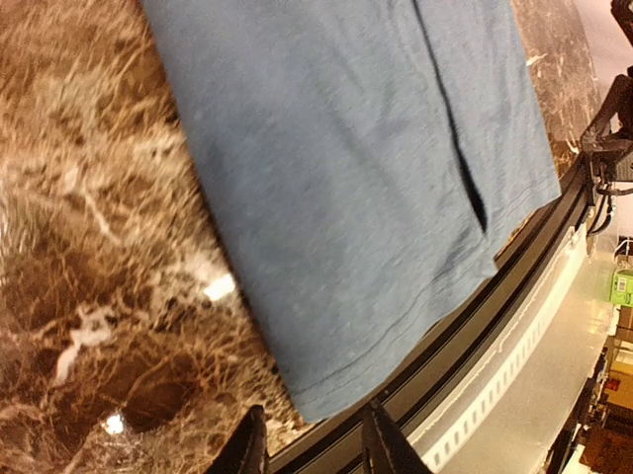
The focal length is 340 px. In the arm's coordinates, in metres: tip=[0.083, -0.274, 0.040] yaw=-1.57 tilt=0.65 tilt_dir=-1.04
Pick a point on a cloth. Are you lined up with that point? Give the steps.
Cloth: pixel (370, 150)
Where the gripper would land if it went straight down: (270, 377)
Error right in the picture ~ 0.043 m
Error up in the picture ~ 0.084 m
Picture right, in the arm's axes = (cos(yaw), sin(yaw)) = (cos(-1.57), sin(-1.57)) = (0.001, -1.000)
Picture up, in the arm's axes = (-sin(yaw), cos(yaw)) = (1.000, 0.001)
Move = error right * picture right + error up * picture up = 0.043 * (0.001, -1.000) + 0.084 * (1.000, 0.001) = (0.084, -0.043) m
Target = tip + move = (0.083, -0.274) + (0.084, -0.043) = (0.167, -0.317) m
Length of the move = sqrt(0.084**2 + (-0.043)**2) = 0.094 m
Lined up (within 0.02 m)? 0.094 >= 0.02, so no
